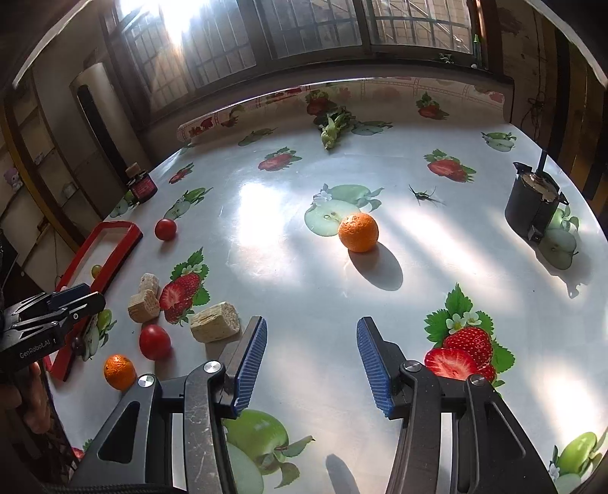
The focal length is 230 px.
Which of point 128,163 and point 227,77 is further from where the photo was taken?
point 128,163

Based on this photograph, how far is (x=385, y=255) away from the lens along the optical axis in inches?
7.80

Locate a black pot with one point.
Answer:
(532, 206)

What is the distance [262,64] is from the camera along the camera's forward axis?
1.047 meters

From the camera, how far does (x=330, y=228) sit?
23.4 centimetres

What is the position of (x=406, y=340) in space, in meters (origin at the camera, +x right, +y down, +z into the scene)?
(0.068, 0.055, 0.148)

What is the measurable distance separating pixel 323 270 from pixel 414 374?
139mm

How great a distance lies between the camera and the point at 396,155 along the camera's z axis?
0.304m

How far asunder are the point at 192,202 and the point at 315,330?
0.996 ft

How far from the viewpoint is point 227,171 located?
386mm

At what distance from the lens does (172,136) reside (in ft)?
4.989

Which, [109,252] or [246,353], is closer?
[246,353]

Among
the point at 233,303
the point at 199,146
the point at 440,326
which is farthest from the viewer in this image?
the point at 199,146

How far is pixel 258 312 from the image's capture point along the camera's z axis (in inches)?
7.46

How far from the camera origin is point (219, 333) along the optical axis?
16.7 cm

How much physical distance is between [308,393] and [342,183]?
0.238 meters

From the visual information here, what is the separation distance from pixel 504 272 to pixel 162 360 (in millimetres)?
324

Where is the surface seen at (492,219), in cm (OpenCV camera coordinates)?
(19.8, -4.6, 19.4)
